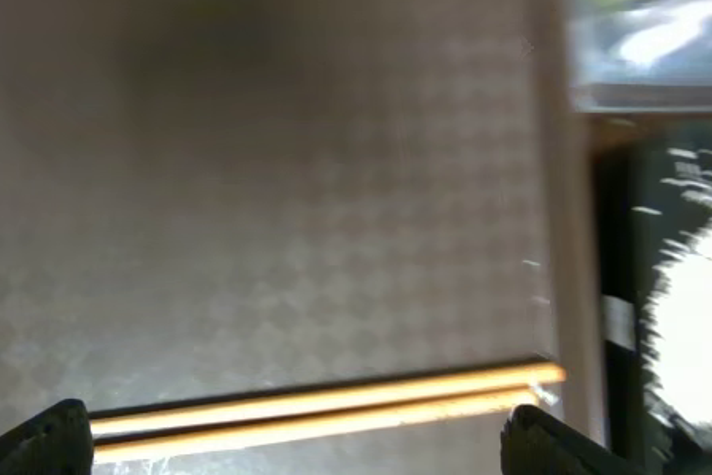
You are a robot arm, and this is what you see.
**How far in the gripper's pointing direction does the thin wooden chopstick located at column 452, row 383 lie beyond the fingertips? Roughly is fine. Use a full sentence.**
The approach depth from the fingertips to the thin wooden chopstick located at column 452, row 383 is about 5in.

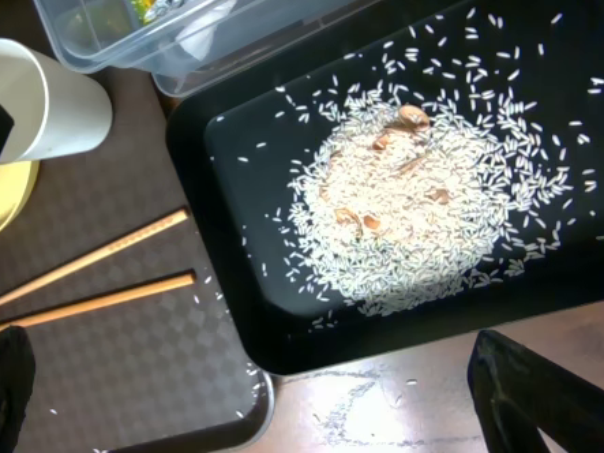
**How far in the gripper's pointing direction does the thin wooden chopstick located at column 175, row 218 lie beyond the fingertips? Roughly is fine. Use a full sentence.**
The approach depth from the fingertips to the thin wooden chopstick located at column 175, row 218 is about 9in.

